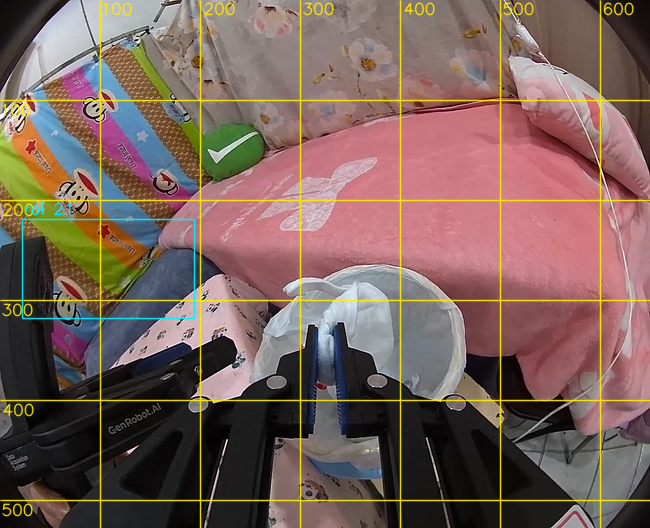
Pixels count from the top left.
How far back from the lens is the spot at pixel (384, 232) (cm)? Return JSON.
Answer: {"value_cm": 33.7}
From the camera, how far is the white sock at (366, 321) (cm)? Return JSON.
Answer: {"value_cm": 13.9}
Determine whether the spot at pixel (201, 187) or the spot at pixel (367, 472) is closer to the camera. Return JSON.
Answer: {"value": "spot at pixel (367, 472)"}
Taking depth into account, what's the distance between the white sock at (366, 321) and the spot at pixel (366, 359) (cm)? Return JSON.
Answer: {"value_cm": 4.3}
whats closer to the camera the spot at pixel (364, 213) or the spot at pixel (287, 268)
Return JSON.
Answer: {"value": "spot at pixel (364, 213)"}
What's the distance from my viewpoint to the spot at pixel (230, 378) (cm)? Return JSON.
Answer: {"value_cm": 31.2}
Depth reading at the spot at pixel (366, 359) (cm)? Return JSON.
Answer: {"value_cm": 9.6}
